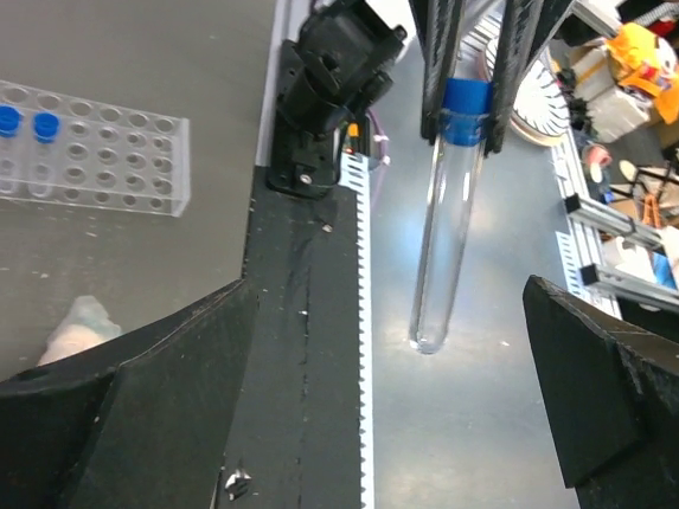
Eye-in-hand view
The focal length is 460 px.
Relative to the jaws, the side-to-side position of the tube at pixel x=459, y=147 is 1.8 centimetres to the right.
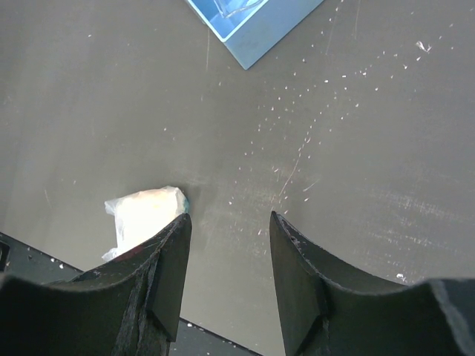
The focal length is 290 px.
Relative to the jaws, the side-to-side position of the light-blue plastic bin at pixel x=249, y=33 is 1.4 centimetres to the right.
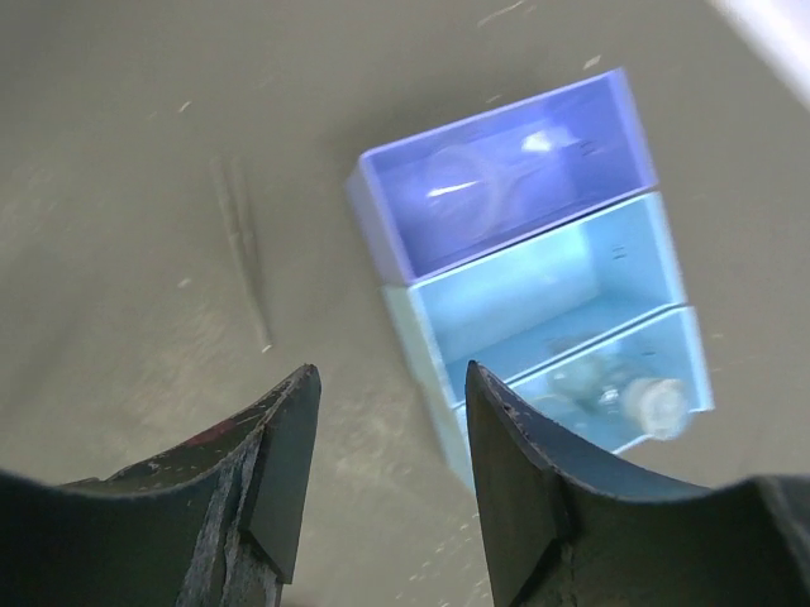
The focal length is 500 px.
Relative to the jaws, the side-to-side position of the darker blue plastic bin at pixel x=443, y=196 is 3.1 centimetres to the right.
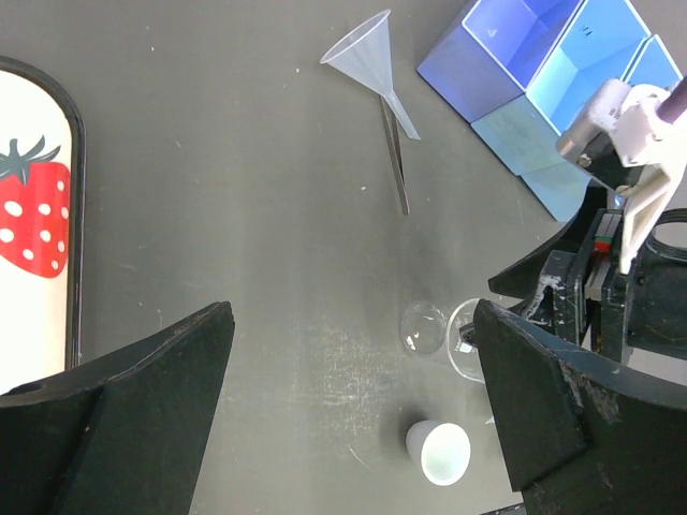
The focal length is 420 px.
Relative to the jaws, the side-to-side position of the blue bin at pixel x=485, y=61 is 10.4 centimetres to the right.
